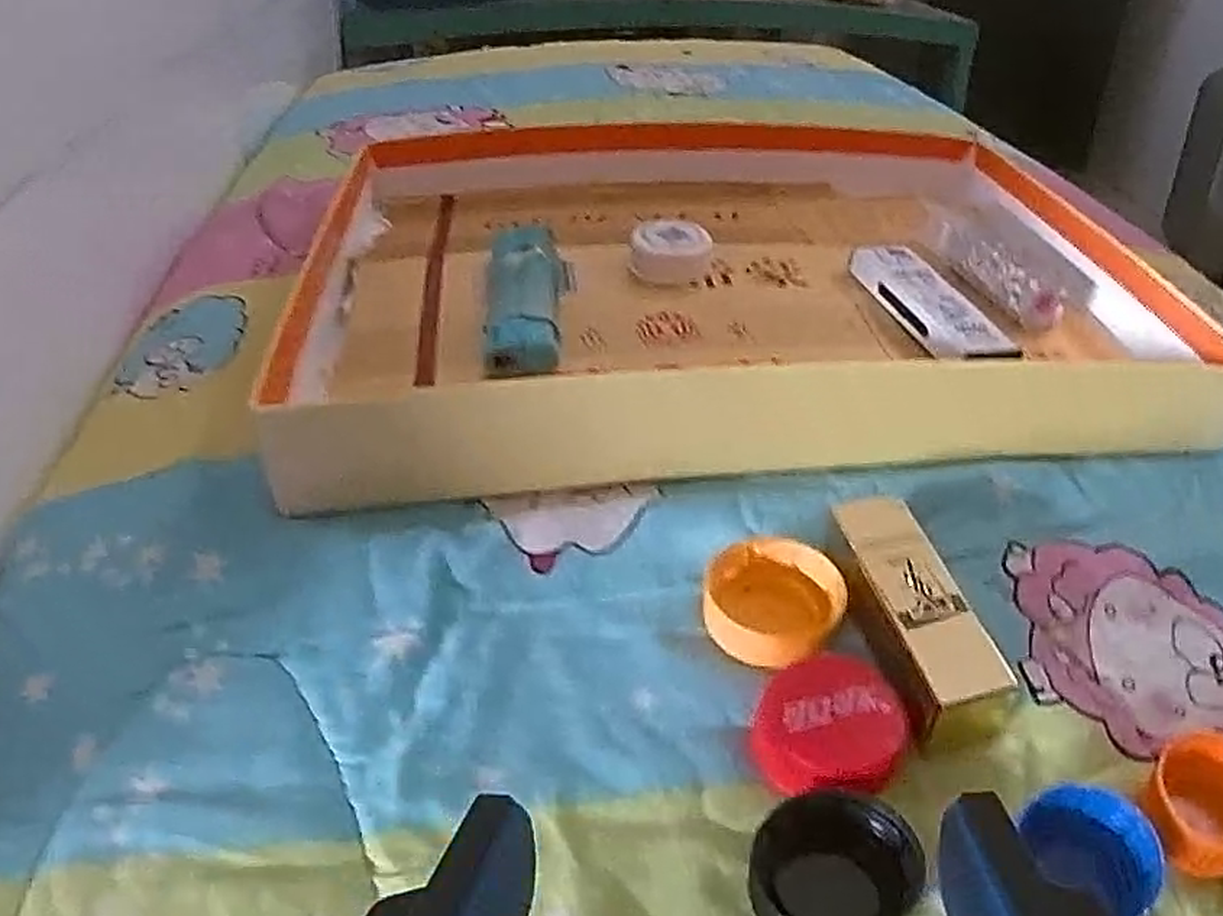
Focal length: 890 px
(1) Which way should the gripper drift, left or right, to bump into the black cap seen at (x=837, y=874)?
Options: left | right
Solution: right
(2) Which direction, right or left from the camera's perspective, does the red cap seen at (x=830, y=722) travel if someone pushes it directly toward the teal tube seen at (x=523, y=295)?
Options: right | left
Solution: left
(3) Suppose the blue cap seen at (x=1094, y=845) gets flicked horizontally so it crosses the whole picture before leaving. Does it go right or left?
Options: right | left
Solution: left
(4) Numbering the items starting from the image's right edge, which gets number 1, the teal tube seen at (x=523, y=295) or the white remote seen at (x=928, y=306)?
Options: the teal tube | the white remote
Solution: the white remote
